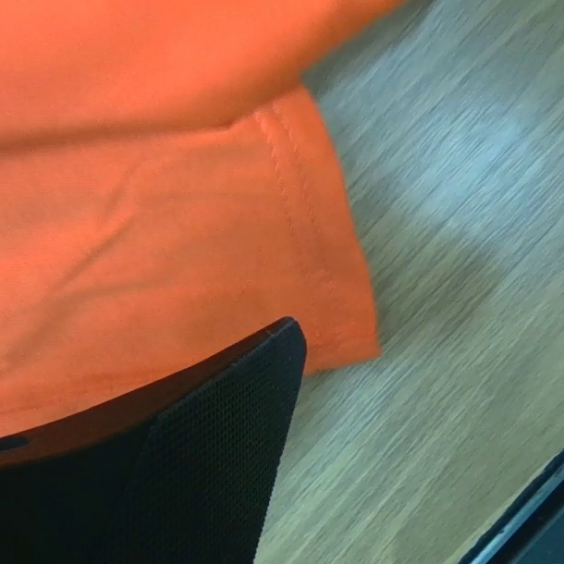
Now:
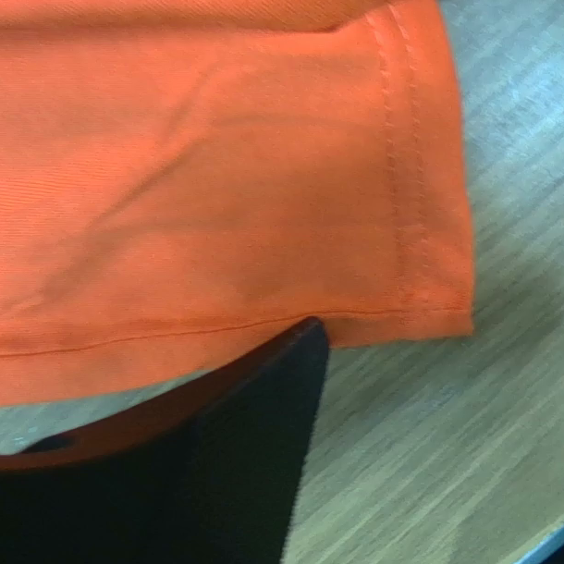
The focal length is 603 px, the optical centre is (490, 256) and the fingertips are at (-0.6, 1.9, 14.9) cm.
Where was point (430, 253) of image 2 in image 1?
[335, 294]
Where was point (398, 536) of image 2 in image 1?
[341, 552]
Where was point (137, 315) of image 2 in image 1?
[89, 371]
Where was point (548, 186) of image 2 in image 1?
[433, 229]
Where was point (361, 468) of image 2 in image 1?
[300, 490]
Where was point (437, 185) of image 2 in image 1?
[332, 237]
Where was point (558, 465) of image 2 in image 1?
[477, 472]
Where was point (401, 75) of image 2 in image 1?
[287, 154]
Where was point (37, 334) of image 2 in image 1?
[3, 395]
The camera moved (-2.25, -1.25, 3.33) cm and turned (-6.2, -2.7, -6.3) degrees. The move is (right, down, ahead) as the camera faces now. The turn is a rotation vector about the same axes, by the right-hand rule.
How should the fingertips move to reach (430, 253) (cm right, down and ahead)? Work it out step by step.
Same point in image 1: (335, 294)
Lens distortion: small
With the camera's turn undone = (335, 294) rotated by (6.2, 2.7, 6.3) degrees = (365, 213)
Disparity in x = 365 - 430 = -65 px
Pixels from centre = 365 - 490 = -125 px
Depth = (focal length × move right - pixels from centre × move ahead) / disparity = (603 × (-2.25) - (-125) × 3.33) / (-65) = (-1356.75 - (-416.25)) / (-65) = -940.5 / (-65) = 14.5 cm
Right of the camera = (x - centre x) × depth / focal length = (430 - 490) × 14.5 / 603 = -1.4 cm
Down from the camera = (y - centre y) × depth / focal length = (253 - 256) × 14.5 / 603 = -0.1 cm
Offset = (right, down, depth) - fingertips = (-1.4, -0.1, 14.5) - (-0.6, 1.9, 14.9) = (-0.8, -2.0, -0.4) cm
Would closing now pinch that exact spot? maybe
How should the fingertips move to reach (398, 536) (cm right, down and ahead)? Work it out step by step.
Same point in image 1: (341, 552)
Lens distortion: small
With the camera's turn undone = (341, 552) rotated by (6.2, 2.7, 6.3) degrees = (350, 457)
Disparity in y = 457 - 536 = -79 px
Pixels from centre = 457 - 256 = 201 px
Depth = (focal length × move down - pixels from centre × move ahead) / disparity = (603 × (-1.25) - 201 × 3.33) / (-79) = (-753.75 - 669.33) / (-79) = -1423.08 / (-79) = 18.0 cm
Right of the camera = (x - centre x) × depth / focal length = (398 - 490) × 18.0 / 603 = -2.7 cm
Down from the camera = (y - centre y) × depth / focal length = (536 - 256) × 18.0 / 603 = 8.4 cm
Offset = (right, down, depth) - fingertips = (-2.7, 8.4, 18.0) - (-0.6, 1.9, 14.9) = (-2.1, 6.5, 3.1) cm
Would closing now pinch that exact spot? no
